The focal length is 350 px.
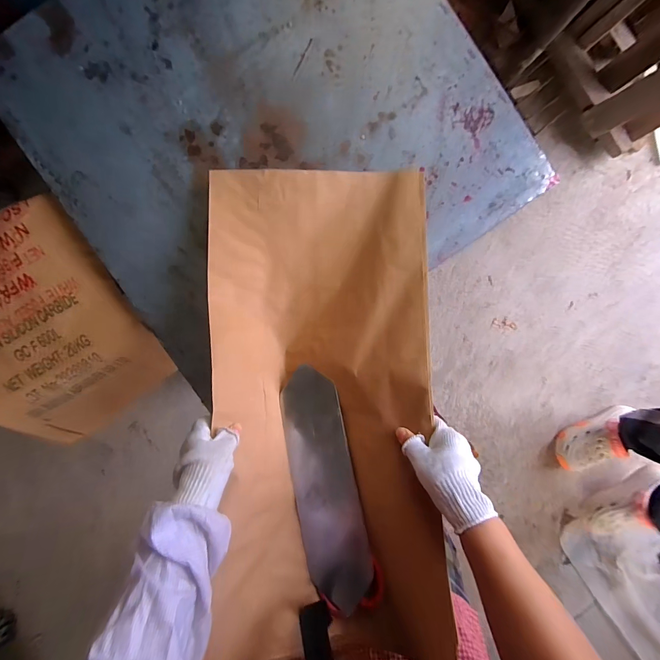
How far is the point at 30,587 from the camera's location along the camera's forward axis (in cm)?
118.0

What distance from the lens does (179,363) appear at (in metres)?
0.655

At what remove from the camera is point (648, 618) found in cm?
122.0

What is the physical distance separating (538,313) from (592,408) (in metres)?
0.350

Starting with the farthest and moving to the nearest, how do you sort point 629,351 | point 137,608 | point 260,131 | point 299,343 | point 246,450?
point 629,351 → point 260,131 → point 299,343 → point 246,450 → point 137,608

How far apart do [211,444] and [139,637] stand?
0.189 metres

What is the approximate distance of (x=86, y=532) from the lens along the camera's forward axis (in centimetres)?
120.1

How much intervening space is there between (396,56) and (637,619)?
1821mm

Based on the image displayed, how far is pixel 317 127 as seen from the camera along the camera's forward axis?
0.650 m

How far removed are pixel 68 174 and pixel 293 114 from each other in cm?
42.6

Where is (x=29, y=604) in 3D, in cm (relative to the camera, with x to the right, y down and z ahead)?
(-105.2, 95.9, 117.4)

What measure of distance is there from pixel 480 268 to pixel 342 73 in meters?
0.729

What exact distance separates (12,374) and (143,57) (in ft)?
2.107

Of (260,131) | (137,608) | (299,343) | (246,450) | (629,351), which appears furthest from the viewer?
(629,351)

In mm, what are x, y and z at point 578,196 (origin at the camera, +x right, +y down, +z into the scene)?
(791, -426, 1161)

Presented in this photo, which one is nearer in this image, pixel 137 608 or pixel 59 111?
pixel 137 608

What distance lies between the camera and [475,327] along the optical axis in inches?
45.36

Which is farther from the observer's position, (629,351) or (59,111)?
(629,351)

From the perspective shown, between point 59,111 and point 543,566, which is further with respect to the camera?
point 543,566

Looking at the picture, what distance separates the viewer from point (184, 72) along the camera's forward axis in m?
0.627

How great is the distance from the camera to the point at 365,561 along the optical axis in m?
0.486

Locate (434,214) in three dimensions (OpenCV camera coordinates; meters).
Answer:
(0.194, -0.215, 0.668)

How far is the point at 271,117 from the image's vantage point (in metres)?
0.644
